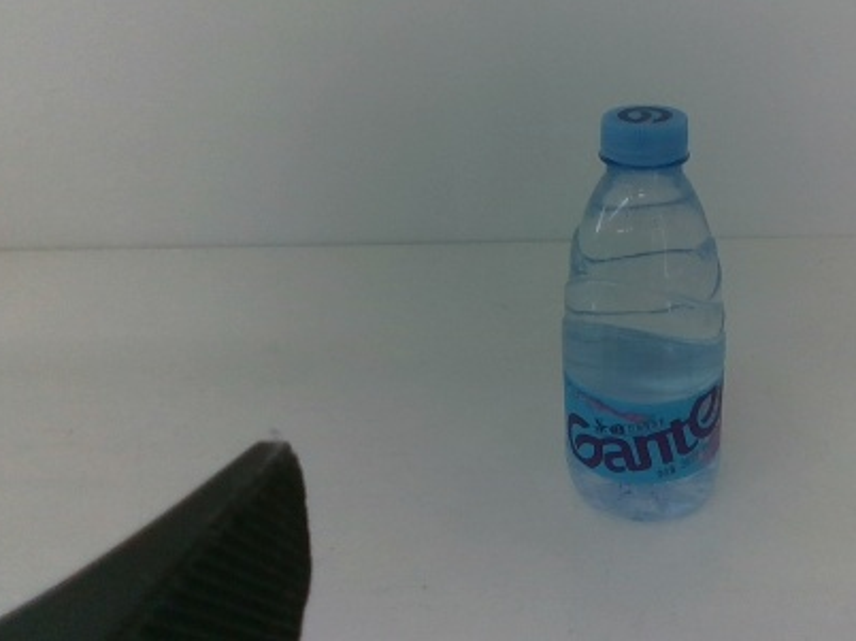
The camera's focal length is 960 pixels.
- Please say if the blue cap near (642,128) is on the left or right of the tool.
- Right.
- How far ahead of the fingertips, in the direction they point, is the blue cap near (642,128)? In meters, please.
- 0.232 m.
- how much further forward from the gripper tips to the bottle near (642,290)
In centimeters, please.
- 22.9 cm.
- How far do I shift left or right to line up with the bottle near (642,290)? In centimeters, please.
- Right 2.8 cm.
